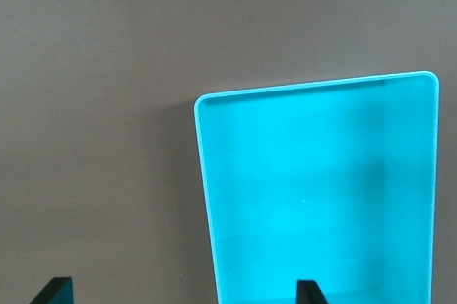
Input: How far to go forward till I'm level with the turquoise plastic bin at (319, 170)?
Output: 33.2 cm
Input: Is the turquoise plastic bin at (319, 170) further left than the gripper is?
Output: no
